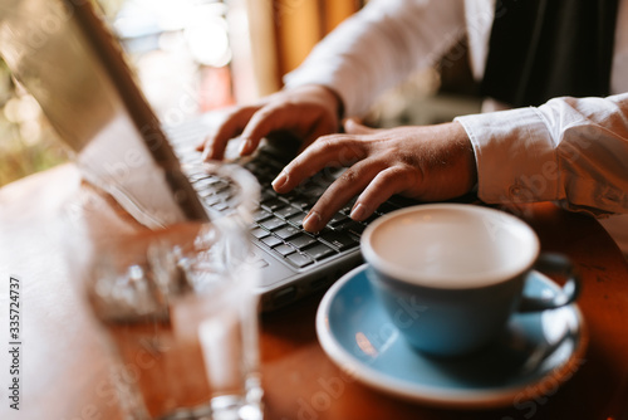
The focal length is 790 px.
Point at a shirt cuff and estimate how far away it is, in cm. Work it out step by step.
Pixel: (514, 156)
Edge pixels: (482, 115), (546, 200)
Span in the image = sqrt((546 - 482)^2 + (200 - 115)^2) = 106 px
Real span: about 8.6 cm
Depth = focal length * real span / span in the image = 790 * 8.6 / 106 = 64.1 cm
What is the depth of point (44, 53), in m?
0.59
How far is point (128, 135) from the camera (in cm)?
59.4
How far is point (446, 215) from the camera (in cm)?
50.1
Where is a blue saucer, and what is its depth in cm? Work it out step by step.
Pixel: (450, 379)
Edge pixels: (319, 338), (580, 364)
Span in the image = sqrt((580 - 319)^2 + (364 - 338)^2) = 262 px
Real span: about 15.4 cm
Depth = focal length * real span / span in the image = 790 * 15.4 / 262 = 46.4 cm
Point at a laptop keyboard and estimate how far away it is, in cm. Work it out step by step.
Pixel: (286, 211)
Edge pixels: (176, 151), (359, 237)
Span in the image = sqrt((359 - 176)^2 + (237 - 151)^2) = 202 px
Real span: about 15.4 cm
Depth = focal length * real span / span in the image = 790 * 15.4 / 202 = 60.2 cm
